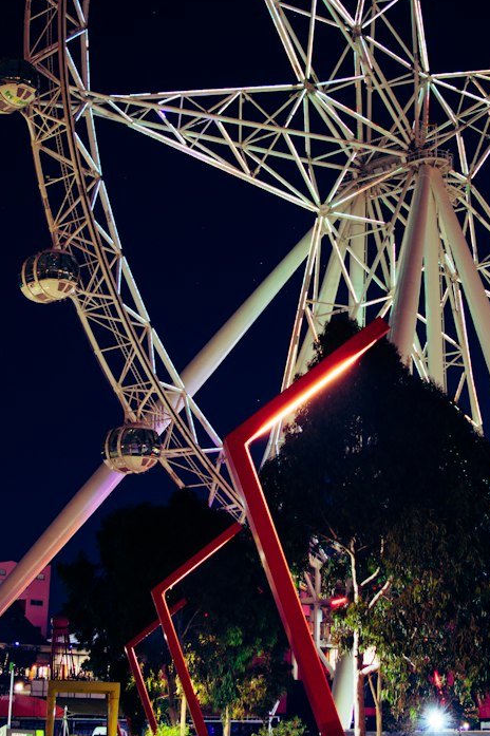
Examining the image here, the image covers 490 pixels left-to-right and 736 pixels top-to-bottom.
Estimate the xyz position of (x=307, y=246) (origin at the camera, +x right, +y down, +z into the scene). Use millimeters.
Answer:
(1958, -3782, 41757)

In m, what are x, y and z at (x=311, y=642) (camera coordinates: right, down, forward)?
(0.43, 1.77, 8.74)

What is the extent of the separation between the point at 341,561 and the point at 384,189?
16.8m

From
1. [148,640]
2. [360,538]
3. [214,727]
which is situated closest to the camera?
[360,538]

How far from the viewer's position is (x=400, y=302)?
32.6 m

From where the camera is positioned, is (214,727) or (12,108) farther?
(214,727)

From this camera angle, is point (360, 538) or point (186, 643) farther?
point (186, 643)

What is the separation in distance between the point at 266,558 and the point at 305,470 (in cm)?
1610

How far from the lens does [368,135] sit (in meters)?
38.6

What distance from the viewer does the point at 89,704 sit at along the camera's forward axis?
31.1 m

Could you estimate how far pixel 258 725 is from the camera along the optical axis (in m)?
73.2

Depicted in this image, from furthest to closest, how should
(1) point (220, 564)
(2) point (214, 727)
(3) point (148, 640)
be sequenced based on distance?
(2) point (214, 727), (3) point (148, 640), (1) point (220, 564)

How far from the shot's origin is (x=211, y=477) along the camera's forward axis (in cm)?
3699

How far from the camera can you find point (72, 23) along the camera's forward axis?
3491cm

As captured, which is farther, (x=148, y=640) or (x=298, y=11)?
(x=148, y=640)

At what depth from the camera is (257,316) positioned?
4279cm

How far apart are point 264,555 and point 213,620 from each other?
25.5 meters

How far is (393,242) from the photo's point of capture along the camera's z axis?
128 feet

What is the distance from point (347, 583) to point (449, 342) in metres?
22.7

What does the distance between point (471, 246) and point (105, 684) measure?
54.4 ft

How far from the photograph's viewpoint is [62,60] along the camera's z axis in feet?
113

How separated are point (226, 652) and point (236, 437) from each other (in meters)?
26.3

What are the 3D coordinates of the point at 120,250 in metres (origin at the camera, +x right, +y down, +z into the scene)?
(-3.25, -3.08, 35.39)
